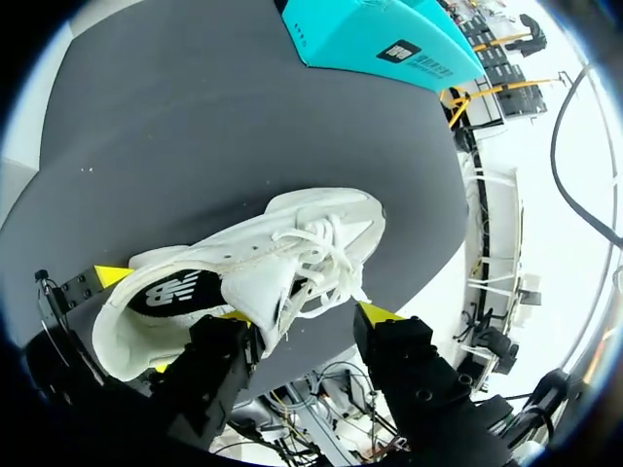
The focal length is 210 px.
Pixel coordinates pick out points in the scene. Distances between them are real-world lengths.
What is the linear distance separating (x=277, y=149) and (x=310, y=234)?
4.85 inches

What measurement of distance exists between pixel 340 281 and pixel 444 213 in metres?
0.33

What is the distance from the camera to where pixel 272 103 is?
0.20 meters

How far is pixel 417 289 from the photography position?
0.34 m

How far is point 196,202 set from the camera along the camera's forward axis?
17.8 centimetres

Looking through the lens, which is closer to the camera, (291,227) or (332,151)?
(291,227)

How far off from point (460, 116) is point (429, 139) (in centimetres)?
261.6

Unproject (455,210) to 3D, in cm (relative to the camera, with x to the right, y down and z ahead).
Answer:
(33.3, -4.4, 40.0)

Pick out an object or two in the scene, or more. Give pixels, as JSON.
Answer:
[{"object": "laces", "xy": [325, 254]}, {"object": "tongue", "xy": [261, 284]}]

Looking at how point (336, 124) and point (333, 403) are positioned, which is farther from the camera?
point (333, 403)

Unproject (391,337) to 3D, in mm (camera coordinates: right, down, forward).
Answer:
(32, 45, 72)

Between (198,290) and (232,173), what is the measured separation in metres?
0.12

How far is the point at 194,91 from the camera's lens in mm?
163

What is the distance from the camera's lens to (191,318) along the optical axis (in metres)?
0.15

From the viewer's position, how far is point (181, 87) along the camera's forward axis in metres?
0.15

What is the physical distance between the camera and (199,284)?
0.15 meters

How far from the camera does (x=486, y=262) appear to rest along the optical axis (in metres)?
2.27
